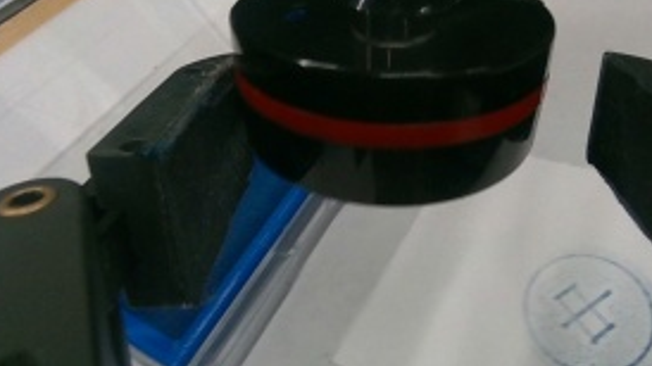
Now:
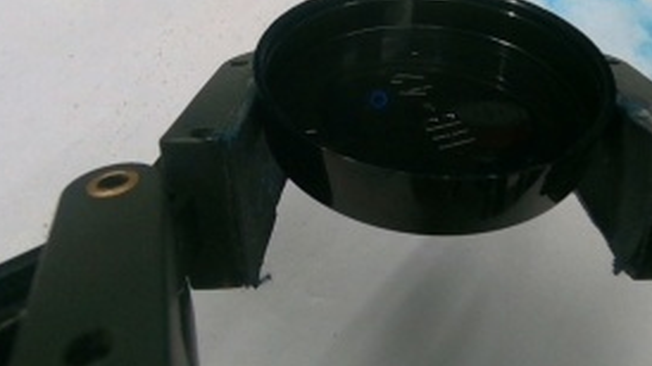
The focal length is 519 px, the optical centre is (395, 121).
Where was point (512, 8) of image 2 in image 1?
out of view
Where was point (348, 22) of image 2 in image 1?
moved
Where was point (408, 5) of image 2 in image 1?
moved
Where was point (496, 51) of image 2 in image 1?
out of view
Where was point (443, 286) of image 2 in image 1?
out of view
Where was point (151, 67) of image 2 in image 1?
out of view
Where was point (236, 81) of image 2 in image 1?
on the gripper
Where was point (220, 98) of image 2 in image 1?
on the gripper
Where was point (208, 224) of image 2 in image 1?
on the gripper
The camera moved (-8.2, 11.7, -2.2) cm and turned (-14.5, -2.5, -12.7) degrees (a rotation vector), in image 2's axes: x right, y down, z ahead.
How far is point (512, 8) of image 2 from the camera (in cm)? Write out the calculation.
Match in image 1: out of view, so can't triangulate
Estimated depth ~ 8.7 cm
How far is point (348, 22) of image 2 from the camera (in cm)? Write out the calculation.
Match in image 1: it moved, so can't triangulate
Estimated depth ~ 8.9 cm
